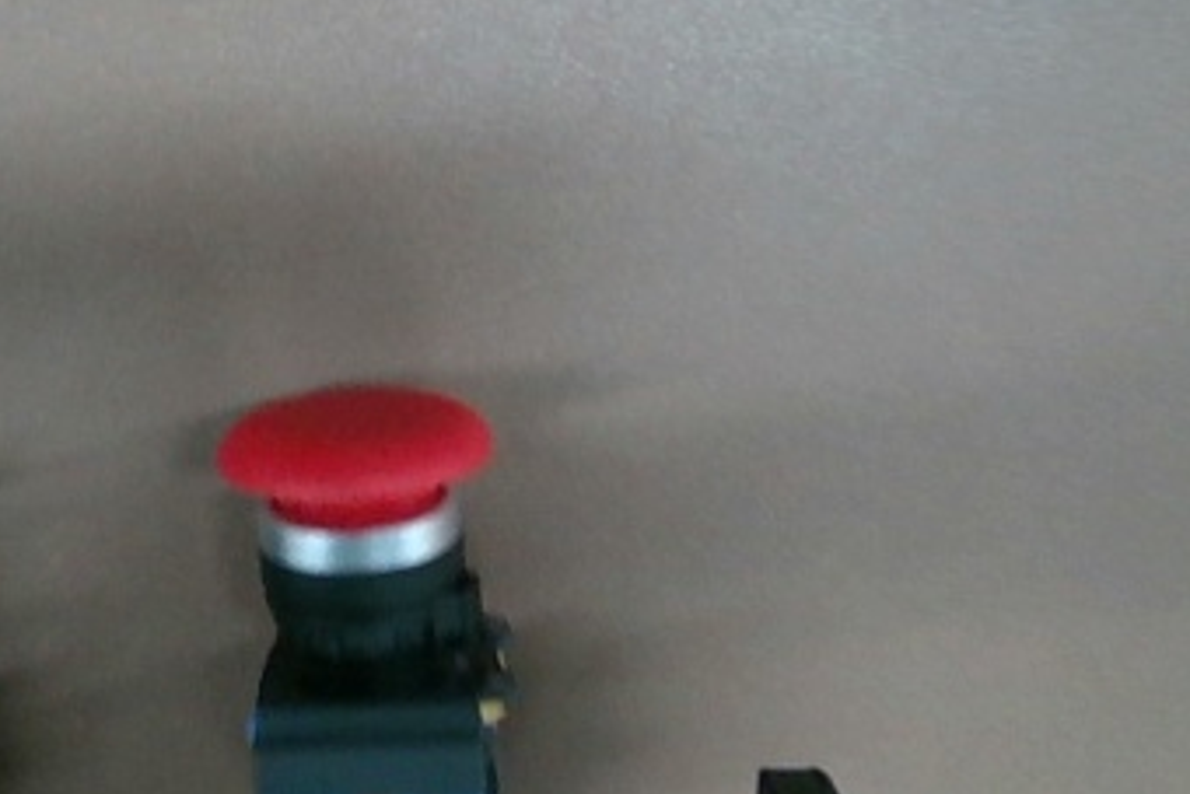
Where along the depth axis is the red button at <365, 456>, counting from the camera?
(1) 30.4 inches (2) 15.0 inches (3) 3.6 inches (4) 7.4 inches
4
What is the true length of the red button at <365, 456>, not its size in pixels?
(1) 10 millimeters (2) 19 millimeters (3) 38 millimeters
3
